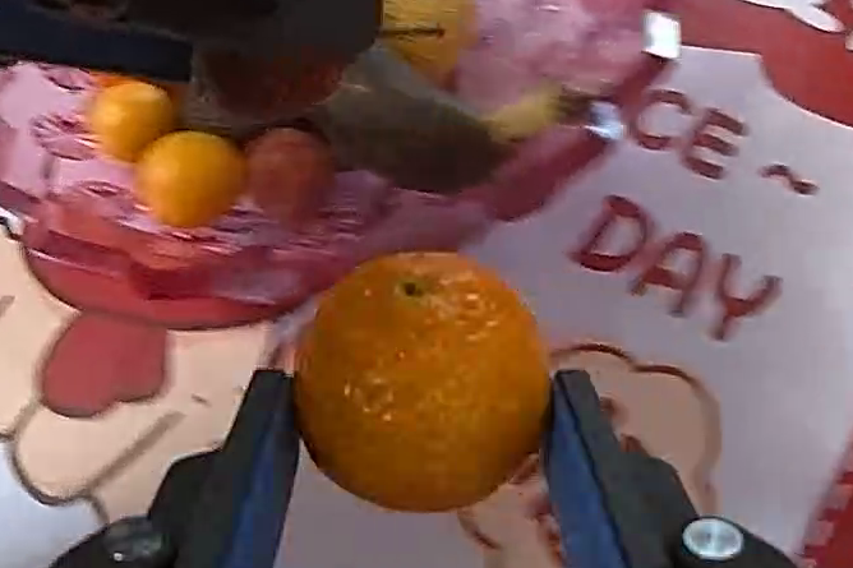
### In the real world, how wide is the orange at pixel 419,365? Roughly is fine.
Approx. 39 mm.

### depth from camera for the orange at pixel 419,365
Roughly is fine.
Approx. 112 mm.

